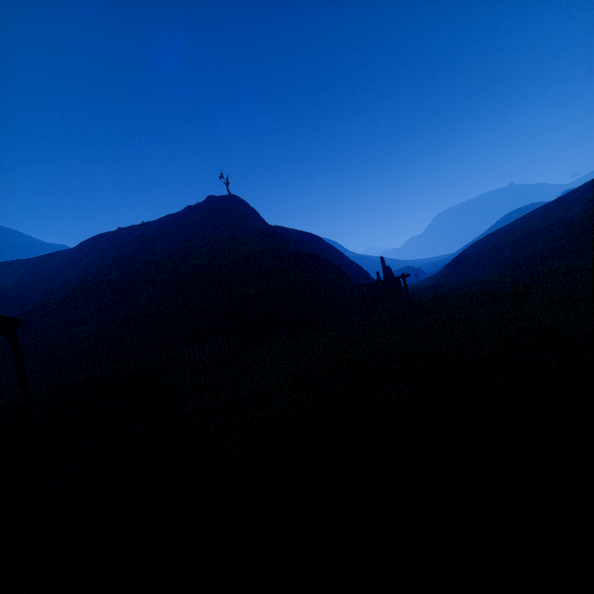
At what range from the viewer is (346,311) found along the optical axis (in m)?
21.4

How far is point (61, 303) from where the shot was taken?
26.8 metres

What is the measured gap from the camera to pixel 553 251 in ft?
76.1

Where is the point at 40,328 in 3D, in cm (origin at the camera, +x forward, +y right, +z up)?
(2480, -2143, -260)

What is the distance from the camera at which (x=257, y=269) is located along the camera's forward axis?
22969 millimetres

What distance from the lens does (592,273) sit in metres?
15.7

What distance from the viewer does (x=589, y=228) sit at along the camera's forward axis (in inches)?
906

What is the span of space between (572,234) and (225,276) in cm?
2841

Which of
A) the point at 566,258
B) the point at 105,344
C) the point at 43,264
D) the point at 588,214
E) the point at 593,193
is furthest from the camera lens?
the point at 43,264

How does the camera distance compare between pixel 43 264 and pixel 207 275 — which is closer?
pixel 207 275

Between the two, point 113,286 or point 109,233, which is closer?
point 113,286

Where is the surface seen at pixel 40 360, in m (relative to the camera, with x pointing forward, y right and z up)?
(18.77, -16.21, -4.02)

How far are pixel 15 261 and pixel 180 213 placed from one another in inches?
1525

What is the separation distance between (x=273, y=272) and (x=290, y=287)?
3471 millimetres

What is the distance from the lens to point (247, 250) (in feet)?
87.3

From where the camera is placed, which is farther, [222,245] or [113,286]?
[222,245]

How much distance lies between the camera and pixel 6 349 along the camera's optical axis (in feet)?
70.8

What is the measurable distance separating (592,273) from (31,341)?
36.5 meters

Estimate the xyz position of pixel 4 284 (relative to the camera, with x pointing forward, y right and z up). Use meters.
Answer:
(48.03, -47.36, 2.03)

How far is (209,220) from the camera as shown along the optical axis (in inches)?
1727

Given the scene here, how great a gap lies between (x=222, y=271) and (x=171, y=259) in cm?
1115

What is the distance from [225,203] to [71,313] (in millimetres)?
26933

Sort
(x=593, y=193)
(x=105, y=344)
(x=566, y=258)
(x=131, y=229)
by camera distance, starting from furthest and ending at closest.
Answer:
(x=131, y=229) → (x=593, y=193) → (x=566, y=258) → (x=105, y=344)
